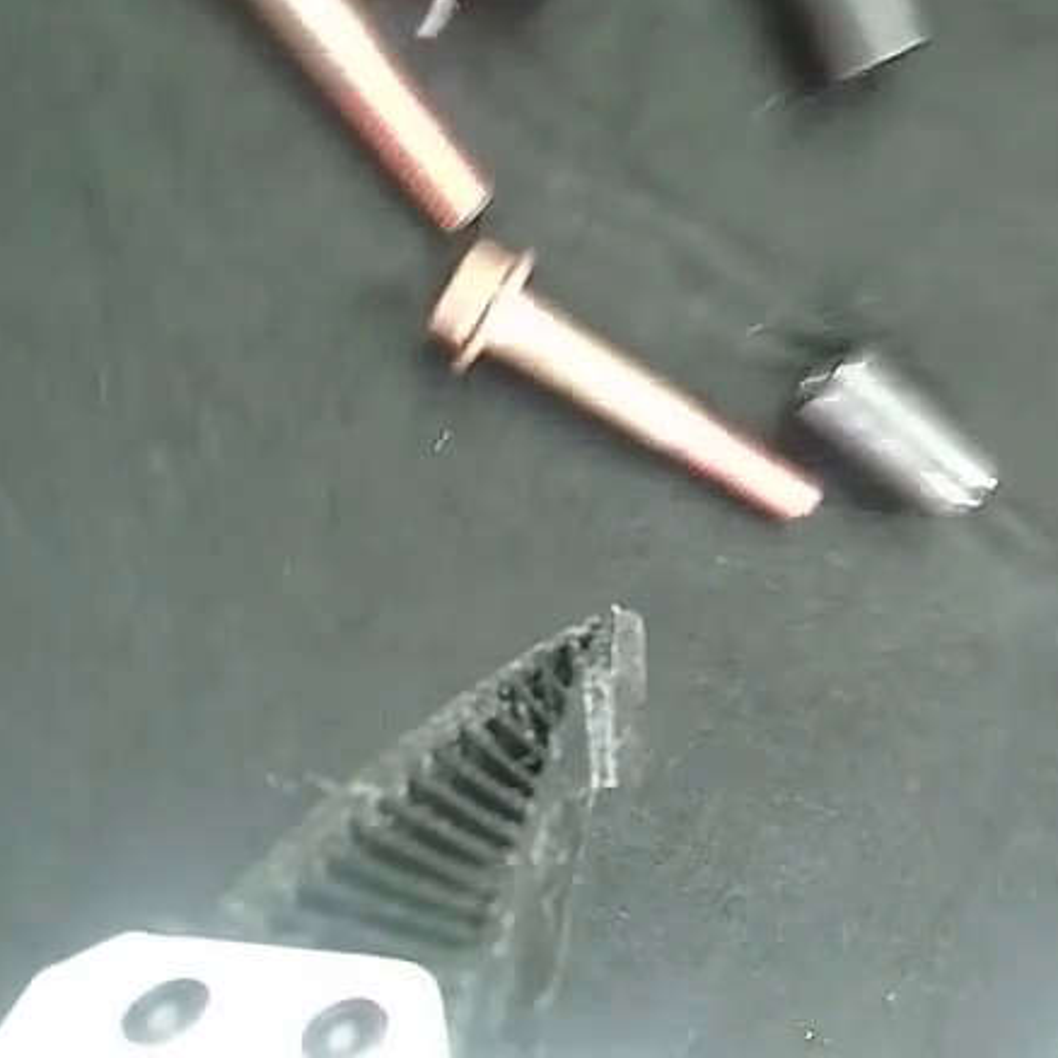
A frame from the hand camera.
Please tell me how long the black sleeve is.
=> 1.6 inches
From this photo, how wide is the black sleeve?
=> 0.7 inches
How far is the copper bolt at (617, 382) from the black sleeve at (894, 436)?
=> 2.1 inches
